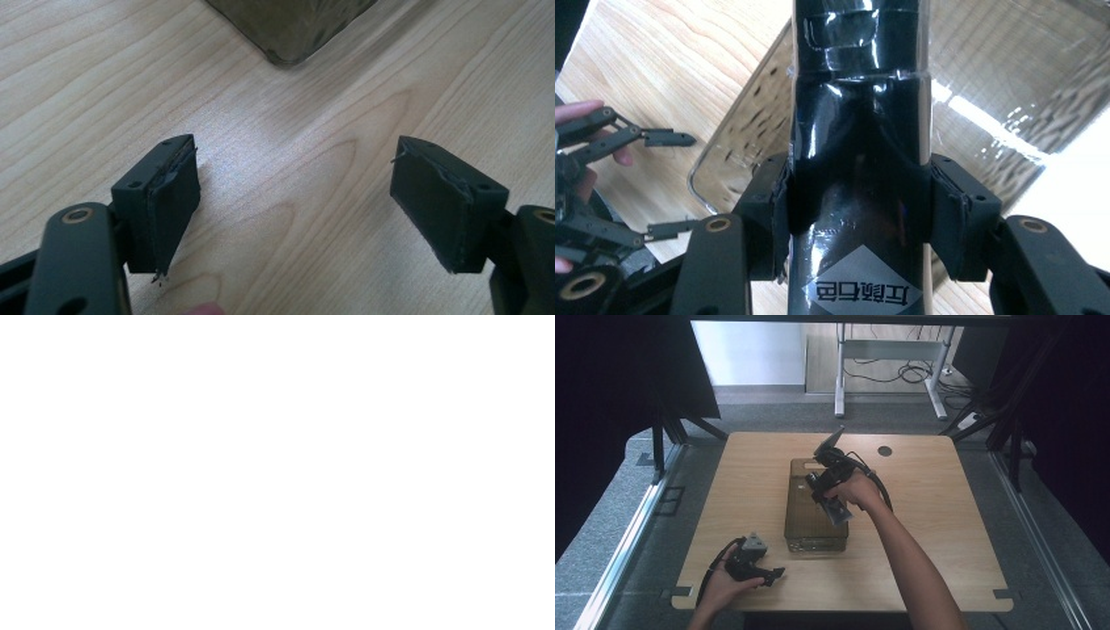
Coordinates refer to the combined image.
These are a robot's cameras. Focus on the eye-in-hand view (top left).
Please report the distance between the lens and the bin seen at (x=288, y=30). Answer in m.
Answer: 0.116
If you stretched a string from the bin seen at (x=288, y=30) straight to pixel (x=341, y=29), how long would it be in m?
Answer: 0.039
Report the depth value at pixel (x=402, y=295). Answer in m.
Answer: 0.106
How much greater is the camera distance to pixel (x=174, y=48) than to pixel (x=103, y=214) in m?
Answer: 0.060
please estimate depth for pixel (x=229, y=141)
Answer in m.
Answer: 0.117
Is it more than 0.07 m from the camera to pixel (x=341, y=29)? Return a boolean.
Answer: True
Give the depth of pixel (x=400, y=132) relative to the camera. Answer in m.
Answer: 0.127
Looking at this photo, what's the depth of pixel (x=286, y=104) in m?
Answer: 0.125
